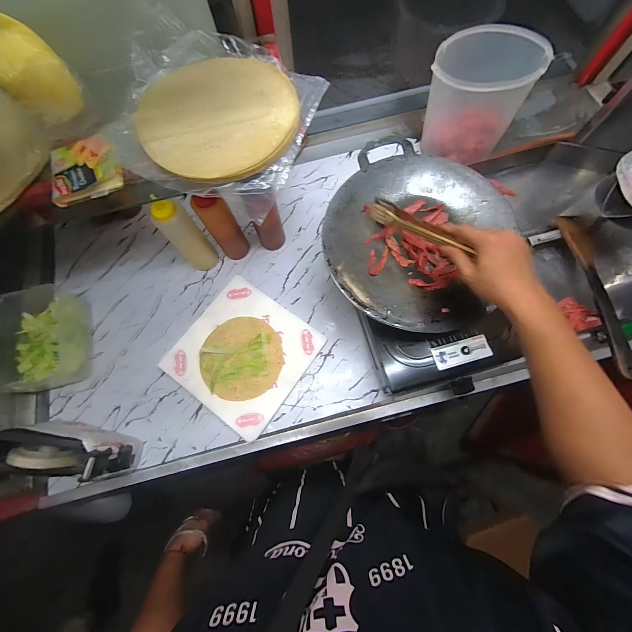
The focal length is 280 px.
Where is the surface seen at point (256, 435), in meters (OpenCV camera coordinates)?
(-0.113, 0.226, 0.530)

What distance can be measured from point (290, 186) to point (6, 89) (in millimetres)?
479

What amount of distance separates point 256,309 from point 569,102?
972 mm

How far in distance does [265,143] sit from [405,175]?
0.29m

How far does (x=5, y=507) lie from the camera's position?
0.47m

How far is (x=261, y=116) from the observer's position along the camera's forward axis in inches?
15.21

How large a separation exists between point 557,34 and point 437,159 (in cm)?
73.9

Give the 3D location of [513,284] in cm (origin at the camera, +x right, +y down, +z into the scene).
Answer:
(24.5, -3.9, 34.8)

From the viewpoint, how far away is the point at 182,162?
0.37 metres

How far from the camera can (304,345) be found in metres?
0.58

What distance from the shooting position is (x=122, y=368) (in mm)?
588

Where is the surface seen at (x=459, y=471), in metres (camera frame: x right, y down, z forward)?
(0.727, 0.789, 1.417)

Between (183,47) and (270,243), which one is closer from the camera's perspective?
(183,47)

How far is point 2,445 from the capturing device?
0.46 metres

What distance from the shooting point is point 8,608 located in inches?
31.56

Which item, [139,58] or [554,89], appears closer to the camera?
[139,58]

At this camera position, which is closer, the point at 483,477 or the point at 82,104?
the point at 82,104

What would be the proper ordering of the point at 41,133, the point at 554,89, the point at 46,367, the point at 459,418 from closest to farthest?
the point at 41,133
the point at 46,367
the point at 554,89
the point at 459,418

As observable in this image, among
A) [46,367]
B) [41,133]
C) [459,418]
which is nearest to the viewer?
[41,133]

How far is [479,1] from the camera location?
23.96 inches

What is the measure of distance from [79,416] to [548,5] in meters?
1.59

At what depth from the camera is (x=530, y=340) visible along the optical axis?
0.34 m

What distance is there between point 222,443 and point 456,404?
1.38 m
